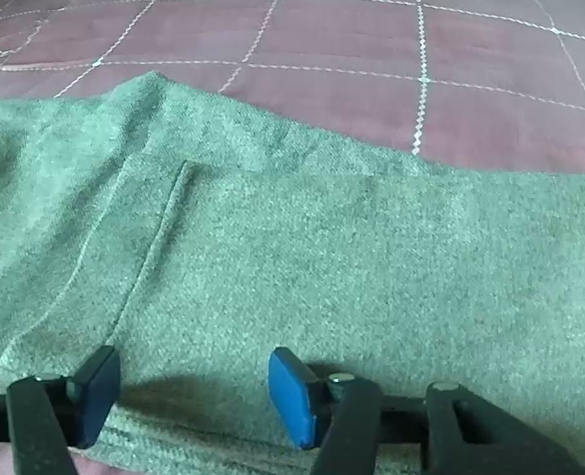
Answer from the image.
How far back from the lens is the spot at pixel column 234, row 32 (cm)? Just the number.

41.7

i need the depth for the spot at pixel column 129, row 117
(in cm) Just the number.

28.8

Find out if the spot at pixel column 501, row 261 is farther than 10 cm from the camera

Yep

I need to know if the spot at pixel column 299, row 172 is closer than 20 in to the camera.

Yep

